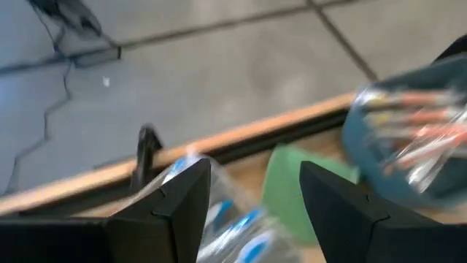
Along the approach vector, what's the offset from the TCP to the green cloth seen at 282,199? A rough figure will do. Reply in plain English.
Counting only the direction the gripper points, the green cloth seen at 282,199 is ahead of the jaw tips by 13 centimetres.
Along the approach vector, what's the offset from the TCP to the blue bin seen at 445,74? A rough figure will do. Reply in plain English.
Counting only the direction the gripper points, the blue bin seen at 445,74 is ahead of the jaw tips by 22 centimetres.
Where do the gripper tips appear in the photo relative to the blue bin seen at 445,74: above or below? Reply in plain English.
In the photo, the gripper tips are below the blue bin seen at 445,74.
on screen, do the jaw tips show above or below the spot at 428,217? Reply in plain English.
The jaw tips appear above the spot at 428,217 in the picture.
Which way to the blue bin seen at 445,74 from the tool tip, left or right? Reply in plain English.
The lateral correction needed for the blue bin seen at 445,74 is to the right.
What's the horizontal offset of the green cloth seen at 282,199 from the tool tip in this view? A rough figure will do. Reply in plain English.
To be in line with the green cloth seen at 282,199, the fingertips should slide 4 centimetres right.
